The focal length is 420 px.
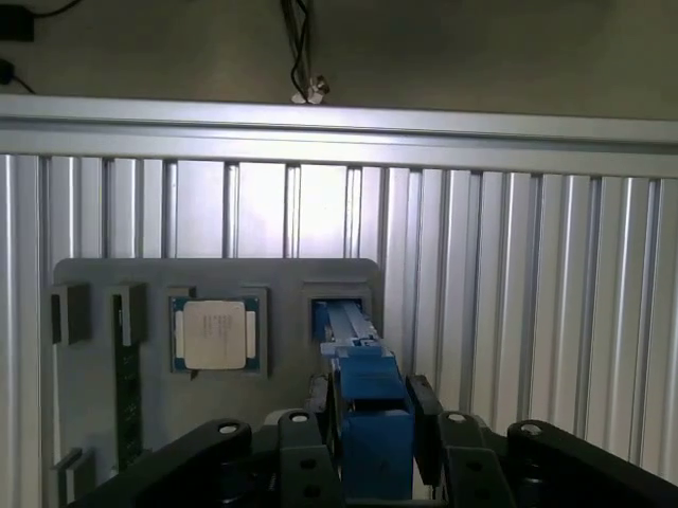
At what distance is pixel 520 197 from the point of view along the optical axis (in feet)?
0.896

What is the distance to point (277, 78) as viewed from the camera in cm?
106.1

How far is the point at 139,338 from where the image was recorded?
0.827 feet

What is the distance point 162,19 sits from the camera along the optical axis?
1051 millimetres

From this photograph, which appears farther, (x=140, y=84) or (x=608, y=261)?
(x=140, y=84)

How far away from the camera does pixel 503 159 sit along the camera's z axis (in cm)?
27.0

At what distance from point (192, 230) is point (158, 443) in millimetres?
140

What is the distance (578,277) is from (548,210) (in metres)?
0.050

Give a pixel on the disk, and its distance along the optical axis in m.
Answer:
[367, 387], 0.118 m

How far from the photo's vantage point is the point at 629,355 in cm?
27.9

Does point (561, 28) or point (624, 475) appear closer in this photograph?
point (624, 475)

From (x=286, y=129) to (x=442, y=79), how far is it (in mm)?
935

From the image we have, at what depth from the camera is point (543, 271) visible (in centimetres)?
27.5

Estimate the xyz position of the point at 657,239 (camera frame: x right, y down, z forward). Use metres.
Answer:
(0.214, -0.013, 0.277)

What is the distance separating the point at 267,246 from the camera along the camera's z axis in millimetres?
269

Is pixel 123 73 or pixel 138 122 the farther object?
pixel 123 73

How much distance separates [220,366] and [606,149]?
11.22 inches

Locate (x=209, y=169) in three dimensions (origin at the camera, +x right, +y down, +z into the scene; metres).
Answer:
(-0.083, -0.057, 0.267)
